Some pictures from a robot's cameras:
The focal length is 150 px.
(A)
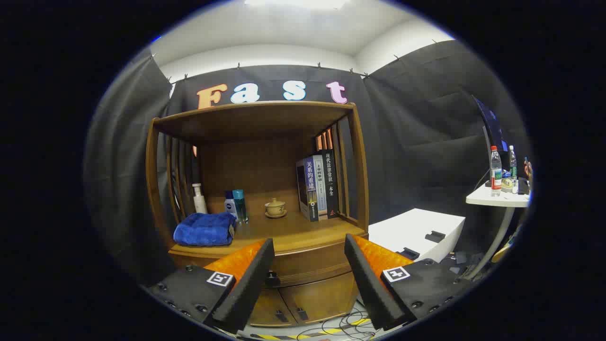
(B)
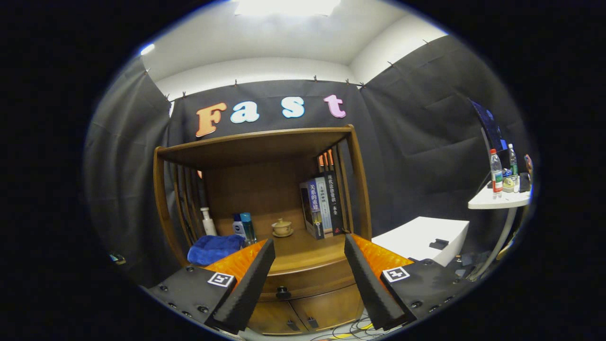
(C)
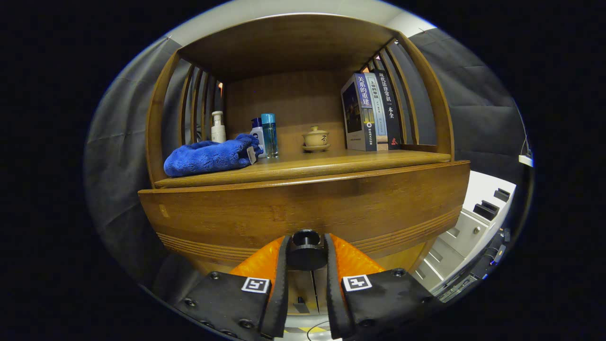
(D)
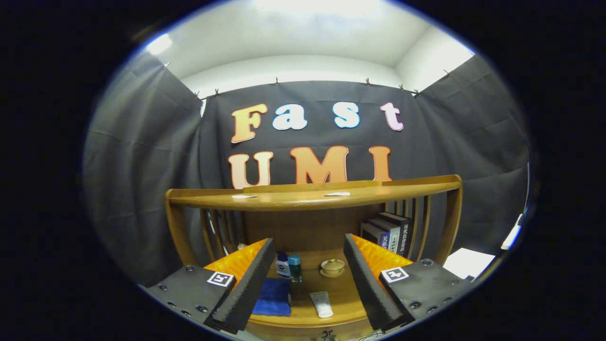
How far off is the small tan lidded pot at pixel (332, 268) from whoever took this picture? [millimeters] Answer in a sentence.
The photo places the small tan lidded pot at pixel (332, 268) at a depth of 463 millimeters.

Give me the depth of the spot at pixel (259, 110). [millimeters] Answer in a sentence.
Measured from the camera, the spot at pixel (259, 110) is 1094 millimeters away.

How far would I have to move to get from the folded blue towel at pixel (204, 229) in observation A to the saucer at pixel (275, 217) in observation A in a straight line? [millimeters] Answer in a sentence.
From the folded blue towel at pixel (204, 229) in observation A to the saucer at pixel (275, 217) in observation A it is 304 millimeters.

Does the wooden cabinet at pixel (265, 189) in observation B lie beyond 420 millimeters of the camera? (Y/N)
Y

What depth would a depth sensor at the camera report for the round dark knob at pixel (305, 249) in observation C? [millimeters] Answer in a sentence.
The photo places the round dark knob at pixel (305, 249) in observation C at a depth of 111 millimeters.

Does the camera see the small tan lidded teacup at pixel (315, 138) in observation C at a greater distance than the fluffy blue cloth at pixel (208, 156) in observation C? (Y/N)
Y

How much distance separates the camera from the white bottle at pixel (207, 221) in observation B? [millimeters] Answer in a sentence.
The distance from the camera to the white bottle at pixel (207, 221) in observation B comes out to 504 millimeters.

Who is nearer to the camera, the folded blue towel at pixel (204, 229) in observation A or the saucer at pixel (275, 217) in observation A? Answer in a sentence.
Comparing how far the folded blue towel at pixel (204, 229) in observation A and the saucer at pixel (275, 217) in observation A are from the camera, the nearer is the folded blue towel.

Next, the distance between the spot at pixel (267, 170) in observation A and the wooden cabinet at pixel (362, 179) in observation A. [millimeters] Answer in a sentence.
Measured in 3D, the distance from the spot at pixel (267, 170) in observation A to the wooden cabinet at pixel (362, 179) in observation A is 433 millimeters.

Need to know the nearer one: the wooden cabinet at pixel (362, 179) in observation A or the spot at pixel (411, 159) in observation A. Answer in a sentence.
Of the wooden cabinet at pixel (362, 179) in observation A and the spot at pixel (411, 159) in observation A, nearest the camera position is the wooden cabinet at pixel (362, 179) in observation A.

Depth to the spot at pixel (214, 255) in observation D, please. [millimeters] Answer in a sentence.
The spot at pixel (214, 255) in observation D is at a depth of 299 millimeters.

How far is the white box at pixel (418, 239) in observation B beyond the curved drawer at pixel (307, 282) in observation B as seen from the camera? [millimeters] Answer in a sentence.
The range offset of the white box at pixel (418, 239) in observation B beyond the curved drawer at pixel (307, 282) in observation B is 191 millimeters.

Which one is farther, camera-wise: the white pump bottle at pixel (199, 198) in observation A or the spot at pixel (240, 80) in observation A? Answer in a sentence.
In terms of distance to the camera, between the white pump bottle at pixel (199, 198) in observation A and the spot at pixel (240, 80) in observation A the larger belongs to the spot at pixel (240, 80) in observation A.

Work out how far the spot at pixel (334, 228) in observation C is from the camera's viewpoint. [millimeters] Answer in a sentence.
The range from the camera to the spot at pixel (334, 228) in observation C is 158 millimeters.

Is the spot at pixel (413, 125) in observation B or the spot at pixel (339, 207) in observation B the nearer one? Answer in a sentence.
Of the spot at pixel (413, 125) in observation B and the spot at pixel (339, 207) in observation B, nearest the camera position is the spot at pixel (339, 207) in observation B.

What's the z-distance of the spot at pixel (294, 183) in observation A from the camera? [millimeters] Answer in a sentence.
The camera is separated from the spot at pixel (294, 183) in observation A by 715 millimeters.

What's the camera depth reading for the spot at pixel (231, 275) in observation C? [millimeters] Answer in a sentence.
The estimated depth of the spot at pixel (231, 275) in observation C from the camera is 64 millimeters.

